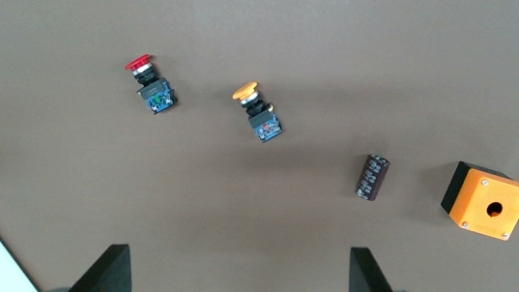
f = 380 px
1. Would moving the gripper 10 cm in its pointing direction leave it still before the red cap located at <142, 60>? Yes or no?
Yes.
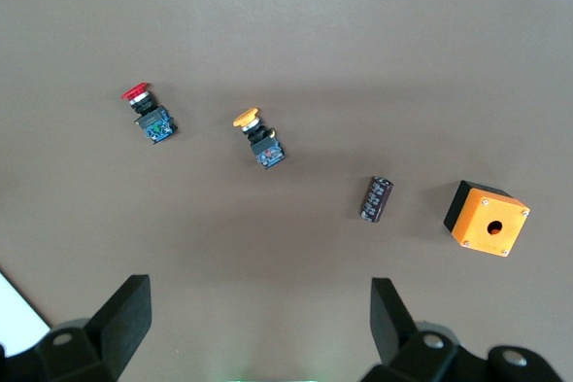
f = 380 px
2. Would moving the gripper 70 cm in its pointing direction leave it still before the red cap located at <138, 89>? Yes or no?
No.
